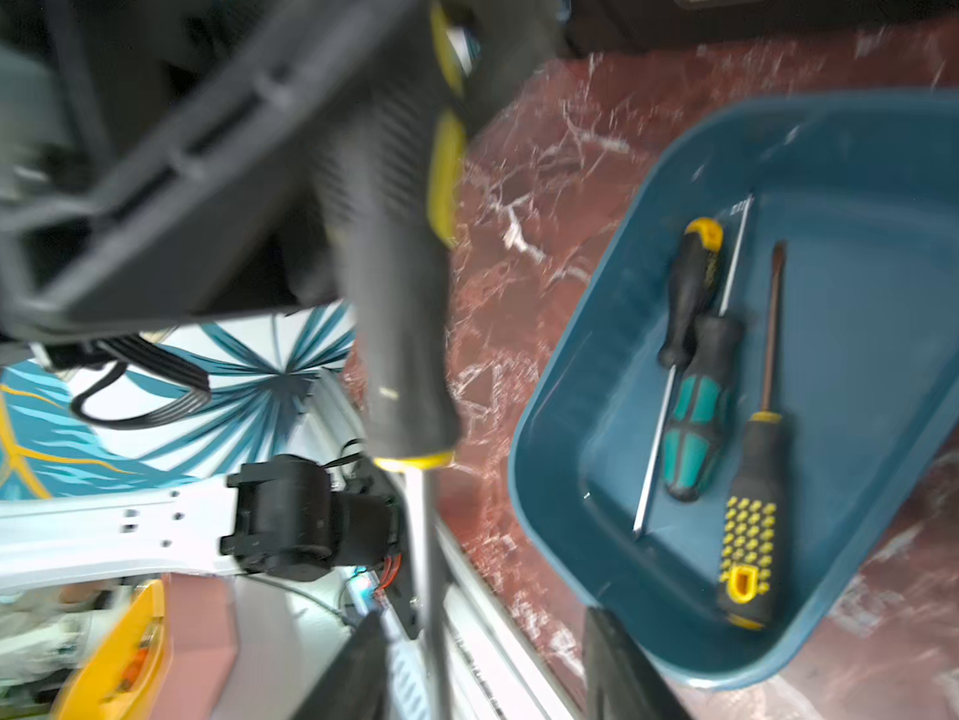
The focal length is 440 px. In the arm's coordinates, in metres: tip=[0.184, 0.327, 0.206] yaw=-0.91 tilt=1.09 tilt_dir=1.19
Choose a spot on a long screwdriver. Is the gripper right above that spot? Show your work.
Long screwdriver: pixel (750, 578)
Spot straight below the gripper: (733, 610)
Gap right in the image: about 0.010 m
Gap up in the image: about 0.013 m
Image right, in the arm's axes = (cos(yaw), sin(yaw)) = (cos(-0.91), sin(-0.91)) = (0.614, -0.790)
Image up, in the arm's axes = (-sin(yaw), cos(yaw)) = (0.790, 0.614)
Move = gap right * image right + gap up * image up = 0.010 * (0.614, -0.790) + 0.013 * (0.790, 0.614) = (0.016, 0.000) m
Goal = tip + move = (0.184, 0.327) + (0.016, 0.000) = (0.200, 0.327) m
Length of the move = sqrt(0.016^2 + 0.000^2) = 0.016 m
Lined up (within 0.02 m)? 0.016 < 0.02, so yes
